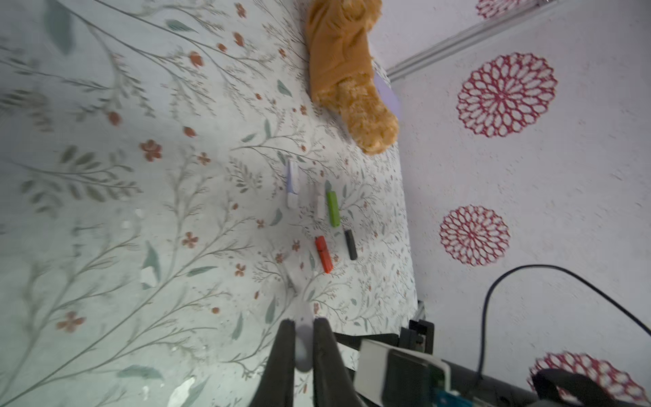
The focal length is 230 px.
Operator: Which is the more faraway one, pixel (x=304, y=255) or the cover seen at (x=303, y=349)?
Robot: Pixel (x=304, y=255)
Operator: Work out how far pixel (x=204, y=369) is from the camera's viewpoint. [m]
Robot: About 0.207 metres
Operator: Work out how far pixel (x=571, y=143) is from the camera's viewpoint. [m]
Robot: About 0.571 metres
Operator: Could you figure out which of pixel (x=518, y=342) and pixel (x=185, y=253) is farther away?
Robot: Pixel (x=518, y=342)
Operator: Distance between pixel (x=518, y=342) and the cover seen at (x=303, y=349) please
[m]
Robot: About 0.905 metres
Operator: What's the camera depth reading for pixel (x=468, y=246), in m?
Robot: About 0.716 metres
